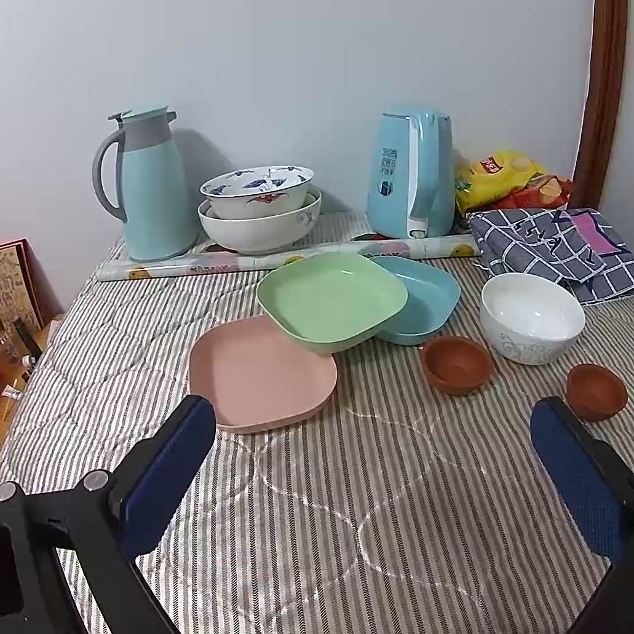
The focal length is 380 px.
To set a sponge in the opposite half of the image from the white bowl @ column 531, row 316, should the robot put it in the left or right half?
left
Which side border of the image, left or right, has less space between it and the blue kettle?
right
